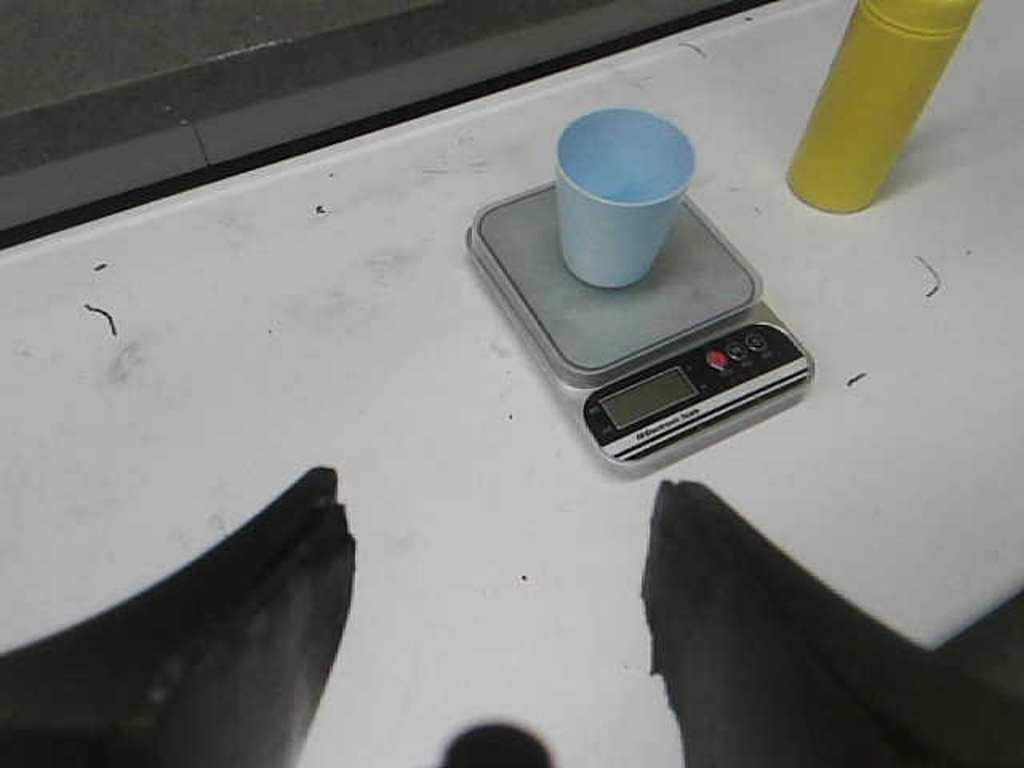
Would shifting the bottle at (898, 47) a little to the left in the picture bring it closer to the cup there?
yes
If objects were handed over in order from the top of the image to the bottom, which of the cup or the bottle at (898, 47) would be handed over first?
the bottle
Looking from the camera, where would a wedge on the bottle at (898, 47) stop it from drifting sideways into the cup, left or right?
left
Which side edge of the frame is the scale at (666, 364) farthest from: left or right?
left
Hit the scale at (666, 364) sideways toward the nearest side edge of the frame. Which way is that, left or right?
right
